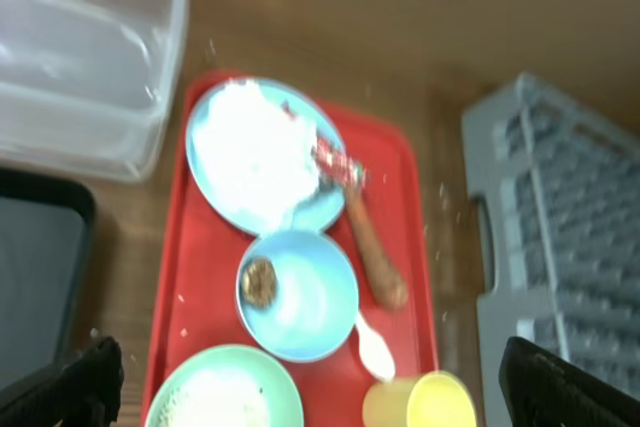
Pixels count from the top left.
The yellow cup at (422, 404) is the target. Which way does the black tray at (9, 216) have to move in the image to reach it, right or left?
right
For the gripper to line itself up with the light blue bowl at (301, 329), does it need to move left or right?
left
Considering only straight-line distance, is the orange-brown sausage stick at (383, 278) within 0.6 m of the gripper's fingertips? (yes/no)
yes
